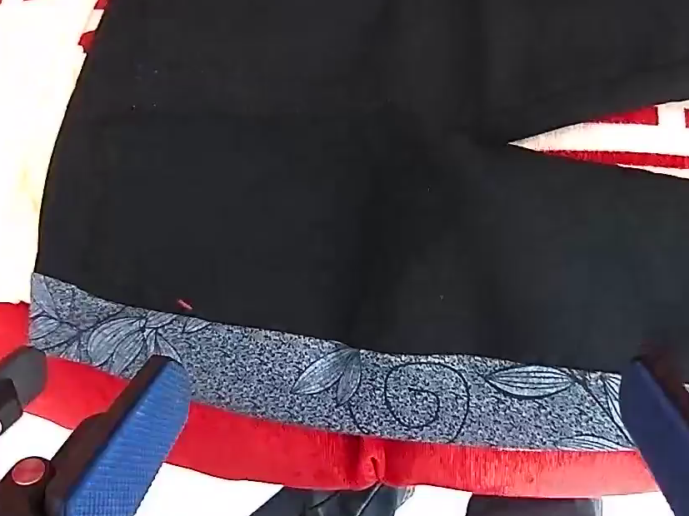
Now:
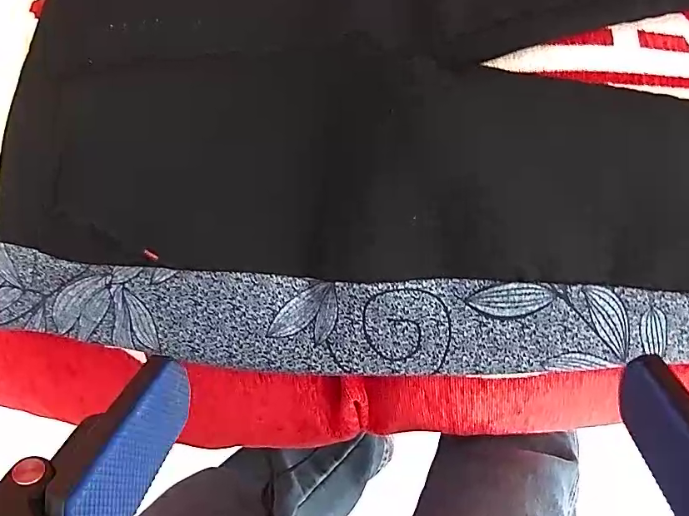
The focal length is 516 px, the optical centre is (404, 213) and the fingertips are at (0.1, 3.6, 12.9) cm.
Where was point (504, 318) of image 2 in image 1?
[522, 398]
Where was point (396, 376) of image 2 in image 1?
[412, 441]
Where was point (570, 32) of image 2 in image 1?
[616, 109]
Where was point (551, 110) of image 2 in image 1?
[589, 194]
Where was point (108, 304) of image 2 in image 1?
[141, 345]
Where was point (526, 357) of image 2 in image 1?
[540, 436]
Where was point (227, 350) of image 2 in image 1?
[252, 401]
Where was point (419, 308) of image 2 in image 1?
[440, 381]
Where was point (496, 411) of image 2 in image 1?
[509, 478]
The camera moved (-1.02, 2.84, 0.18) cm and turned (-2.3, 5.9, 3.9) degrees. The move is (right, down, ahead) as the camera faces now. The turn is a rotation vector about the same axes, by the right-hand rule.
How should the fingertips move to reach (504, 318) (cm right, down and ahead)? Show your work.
In image 1: (522, 398)
Lens distortion: too large to triangulate
Depth ≈ 26.3 cm
Right of the camera ≈ 5.3 cm
Down from the camera ≈ 5.6 cm
Offset = (right, down, depth) - fingertips = (5.3, 5.6, 26.3) - (0.1, 3.6, 12.9) = (5.2, 2.0, 13.4) cm
Is that point where the fingertips would close? no
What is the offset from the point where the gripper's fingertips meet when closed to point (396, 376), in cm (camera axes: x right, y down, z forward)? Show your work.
In image 1: (412, 441)
Lens distortion: too large to triangulate
Depth ≈ 28.8 cm
Right of the camera ≈ -0.5 cm
Down from the camera ≈ 9.5 cm
Offset = (right, down, depth) - fingertips = (-0.5, 9.5, 28.8) - (0.1, 3.6, 12.9) = (-0.6, 5.9, 15.9) cm
Is that point where the fingertips would close? no
